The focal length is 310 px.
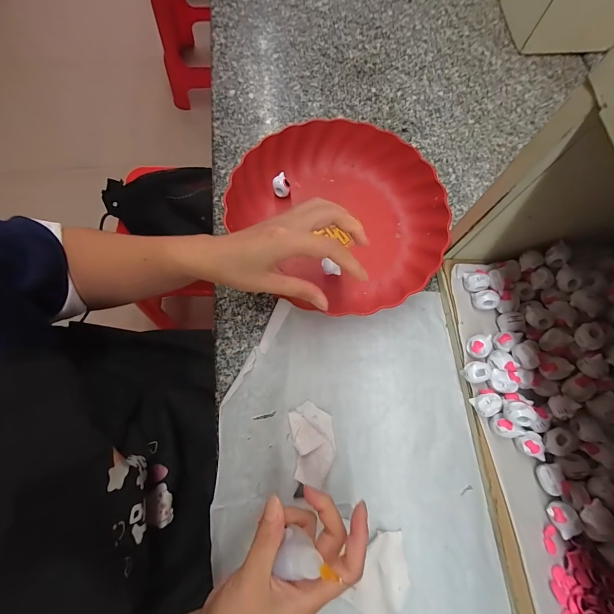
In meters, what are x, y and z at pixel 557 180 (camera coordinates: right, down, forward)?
(0.187, -0.094, 0.230)

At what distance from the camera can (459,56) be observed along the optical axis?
50.2 cm

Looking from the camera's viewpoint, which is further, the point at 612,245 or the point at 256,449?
the point at 612,245

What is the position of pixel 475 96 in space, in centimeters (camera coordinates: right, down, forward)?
(26.0, -32.4, 47.6)

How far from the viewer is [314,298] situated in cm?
25.8

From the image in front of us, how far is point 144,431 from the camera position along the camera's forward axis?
34.4 cm

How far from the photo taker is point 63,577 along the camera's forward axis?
188mm

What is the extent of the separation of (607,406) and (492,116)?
16.45 inches

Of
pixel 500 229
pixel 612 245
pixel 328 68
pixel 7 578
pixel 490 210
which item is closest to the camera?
pixel 7 578

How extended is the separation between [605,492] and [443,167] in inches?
15.44

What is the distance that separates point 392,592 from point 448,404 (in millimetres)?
172

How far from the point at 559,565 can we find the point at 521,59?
2.253 feet

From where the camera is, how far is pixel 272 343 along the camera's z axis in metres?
0.336

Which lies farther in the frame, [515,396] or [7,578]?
[515,396]

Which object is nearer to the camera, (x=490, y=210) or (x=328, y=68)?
(x=490, y=210)

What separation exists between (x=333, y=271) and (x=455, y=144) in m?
0.287

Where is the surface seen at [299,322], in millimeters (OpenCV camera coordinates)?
(-8, 17, 345)

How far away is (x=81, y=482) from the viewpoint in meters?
0.209

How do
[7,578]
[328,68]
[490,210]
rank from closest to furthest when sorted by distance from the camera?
[7,578], [490,210], [328,68]

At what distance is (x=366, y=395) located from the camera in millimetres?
323

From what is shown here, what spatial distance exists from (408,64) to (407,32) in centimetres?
8.1

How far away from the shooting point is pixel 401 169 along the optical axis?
1.269 feet

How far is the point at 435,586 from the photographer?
0.901 ft
